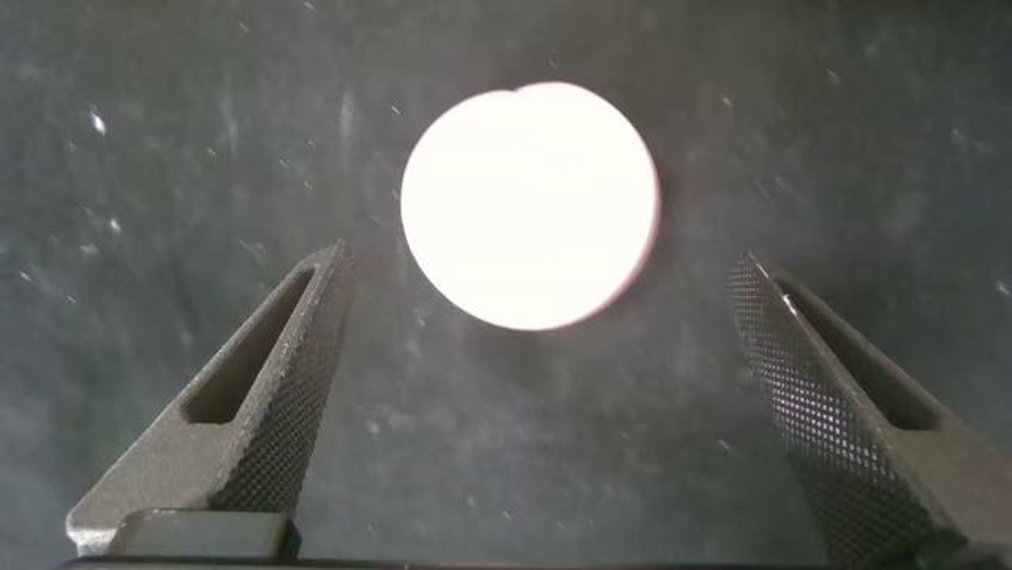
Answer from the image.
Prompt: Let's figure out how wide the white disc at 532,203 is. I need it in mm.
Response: 68 millimeters.

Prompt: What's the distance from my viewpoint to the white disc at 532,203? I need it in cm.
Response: 13.2 centimeters.

